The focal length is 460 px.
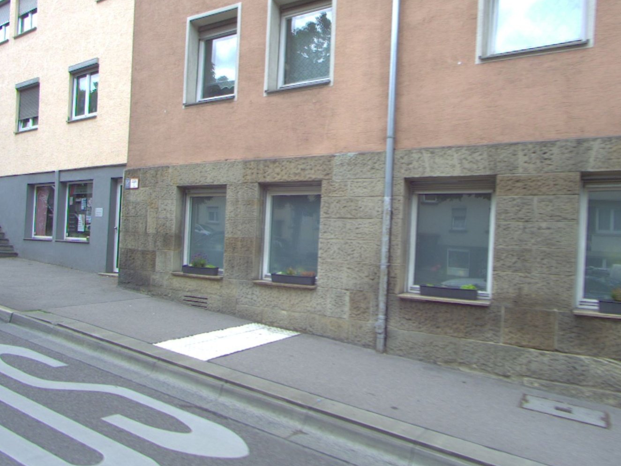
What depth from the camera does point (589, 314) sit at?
198 inches

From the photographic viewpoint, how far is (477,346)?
5.64m

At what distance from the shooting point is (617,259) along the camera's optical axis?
5290 mm

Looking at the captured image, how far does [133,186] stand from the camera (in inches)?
361

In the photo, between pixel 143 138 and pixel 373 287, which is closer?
pixel 373 287

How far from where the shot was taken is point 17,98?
14092 millimetres

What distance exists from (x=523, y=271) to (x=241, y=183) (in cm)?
454

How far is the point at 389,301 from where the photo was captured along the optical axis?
20.6 ft

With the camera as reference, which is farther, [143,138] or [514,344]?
[143,138]

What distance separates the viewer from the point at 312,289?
6.91 meters

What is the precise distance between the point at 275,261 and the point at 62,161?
7.85 metres

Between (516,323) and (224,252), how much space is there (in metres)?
4.74

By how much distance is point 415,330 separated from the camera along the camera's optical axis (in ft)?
19.9

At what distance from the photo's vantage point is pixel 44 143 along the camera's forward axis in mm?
13001

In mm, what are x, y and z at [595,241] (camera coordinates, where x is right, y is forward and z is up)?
(3405, 5423, -101)

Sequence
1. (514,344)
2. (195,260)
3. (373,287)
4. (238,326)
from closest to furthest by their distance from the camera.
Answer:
1. (514,344)
2. (373,287)
3. (238,326)
4. (195,260)

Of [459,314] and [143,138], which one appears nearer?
[459,314]

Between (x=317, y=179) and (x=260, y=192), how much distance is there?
1157 millimetres

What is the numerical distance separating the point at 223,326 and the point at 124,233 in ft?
11.7

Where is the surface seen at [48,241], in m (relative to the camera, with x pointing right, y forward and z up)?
(-7.01, 12.62, -0.22)

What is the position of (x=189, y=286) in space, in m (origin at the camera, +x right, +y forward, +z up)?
(-2.14, 8.24, -0.92)

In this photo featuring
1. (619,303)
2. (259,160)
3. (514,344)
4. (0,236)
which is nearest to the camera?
(619,303)

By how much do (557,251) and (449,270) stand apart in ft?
4.72
